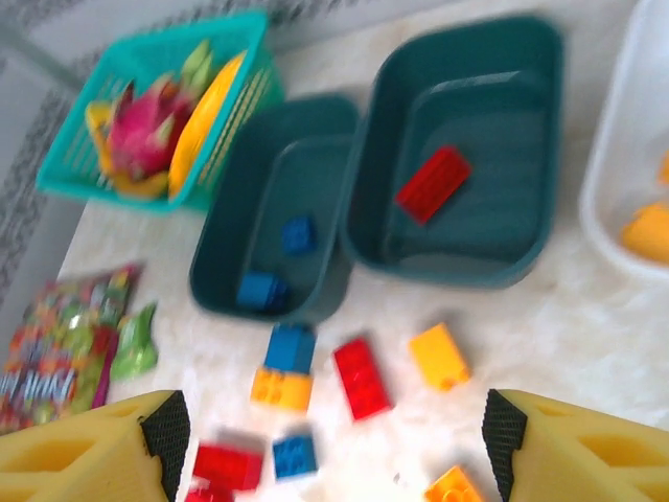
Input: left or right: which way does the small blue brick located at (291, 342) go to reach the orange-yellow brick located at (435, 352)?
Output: right
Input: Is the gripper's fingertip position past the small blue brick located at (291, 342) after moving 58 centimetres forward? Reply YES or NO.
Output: YES
